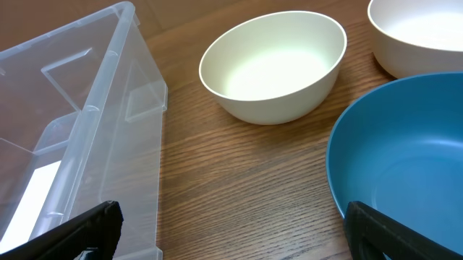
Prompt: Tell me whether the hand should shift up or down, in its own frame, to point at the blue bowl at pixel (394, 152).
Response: down

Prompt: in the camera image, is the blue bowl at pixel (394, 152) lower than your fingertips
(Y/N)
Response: N.

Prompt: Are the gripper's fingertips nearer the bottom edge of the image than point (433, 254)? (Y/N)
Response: N.

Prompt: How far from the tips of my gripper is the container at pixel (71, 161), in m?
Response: 0.107

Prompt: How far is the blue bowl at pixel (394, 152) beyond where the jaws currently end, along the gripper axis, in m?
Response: 0.114

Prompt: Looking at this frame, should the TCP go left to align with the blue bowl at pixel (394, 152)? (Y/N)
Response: N.

